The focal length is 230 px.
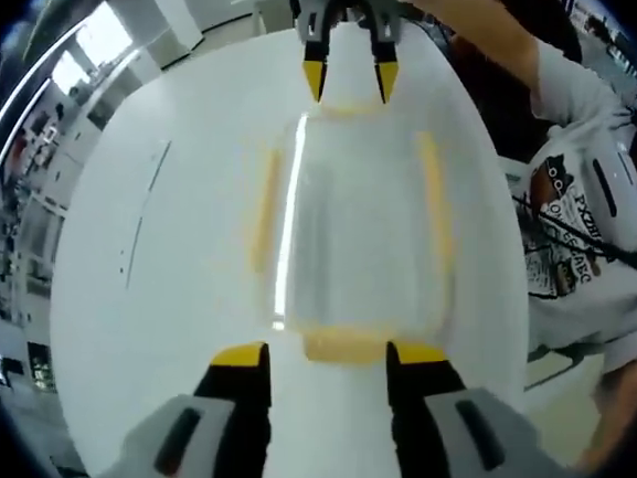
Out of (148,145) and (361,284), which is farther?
(148,145)

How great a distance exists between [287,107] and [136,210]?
33.6 cm

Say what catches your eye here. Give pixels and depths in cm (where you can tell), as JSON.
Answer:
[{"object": "white tabletop", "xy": [165, 305], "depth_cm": 26.6}, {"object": "printed white shirt", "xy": [590, 312]}]

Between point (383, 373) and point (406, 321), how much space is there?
2.27 inches

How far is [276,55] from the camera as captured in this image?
0.427m

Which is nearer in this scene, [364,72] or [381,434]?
[381,434]

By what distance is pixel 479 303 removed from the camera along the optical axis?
0.199 metres

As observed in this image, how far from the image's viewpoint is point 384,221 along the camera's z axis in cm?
24.8

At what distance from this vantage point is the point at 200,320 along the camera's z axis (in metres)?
0.250

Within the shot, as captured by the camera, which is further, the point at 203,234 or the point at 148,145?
the point at 148,145

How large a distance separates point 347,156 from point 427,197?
0.113 meters

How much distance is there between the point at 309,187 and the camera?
0.918 ft

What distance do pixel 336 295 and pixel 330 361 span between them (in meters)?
0.069

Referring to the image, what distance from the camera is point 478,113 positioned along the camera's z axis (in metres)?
0.278

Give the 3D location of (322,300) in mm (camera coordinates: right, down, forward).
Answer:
(4, 63, 234)

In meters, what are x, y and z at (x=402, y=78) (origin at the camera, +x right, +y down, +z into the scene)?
(0.148, -0.286, 0.326)

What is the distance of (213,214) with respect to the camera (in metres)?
0.296

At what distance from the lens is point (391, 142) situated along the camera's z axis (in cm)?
28.1
